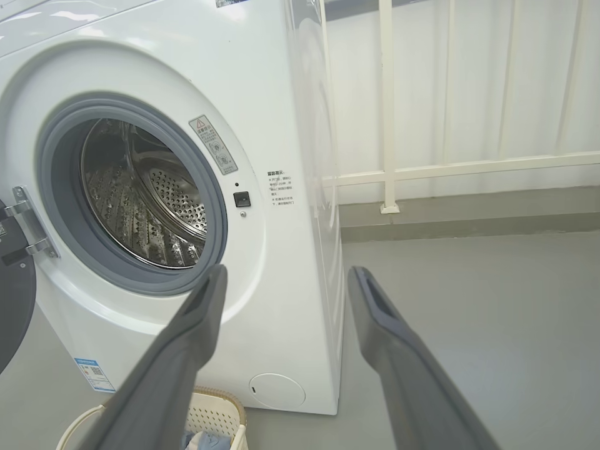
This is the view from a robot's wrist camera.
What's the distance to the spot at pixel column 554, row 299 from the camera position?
~815 mm.
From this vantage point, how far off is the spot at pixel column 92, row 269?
~536 mm.
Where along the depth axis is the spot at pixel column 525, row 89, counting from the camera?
~1128 mm.
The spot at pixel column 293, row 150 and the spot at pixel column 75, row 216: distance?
~435 mm.
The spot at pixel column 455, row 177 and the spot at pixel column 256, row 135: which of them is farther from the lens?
The spot at pixel column 455, row 177.
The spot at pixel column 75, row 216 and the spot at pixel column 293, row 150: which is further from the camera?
The spot at pixel column 75, row 216.
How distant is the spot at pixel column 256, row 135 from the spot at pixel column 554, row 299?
~886 mm.
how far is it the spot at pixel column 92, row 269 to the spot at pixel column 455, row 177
~1364 mm.
